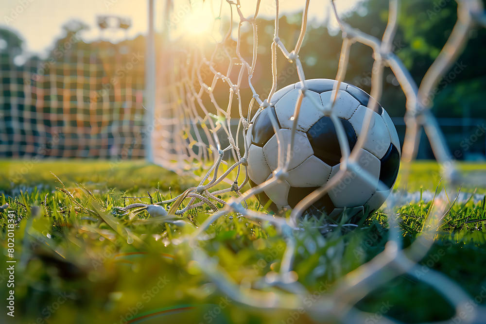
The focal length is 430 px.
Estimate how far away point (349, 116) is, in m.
0.61
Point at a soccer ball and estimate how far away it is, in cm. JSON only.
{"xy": [323, 150], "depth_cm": 60.2}
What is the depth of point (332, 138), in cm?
60.3
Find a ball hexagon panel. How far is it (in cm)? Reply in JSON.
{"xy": [355, 182], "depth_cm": 60.2}
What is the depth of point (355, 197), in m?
0.61
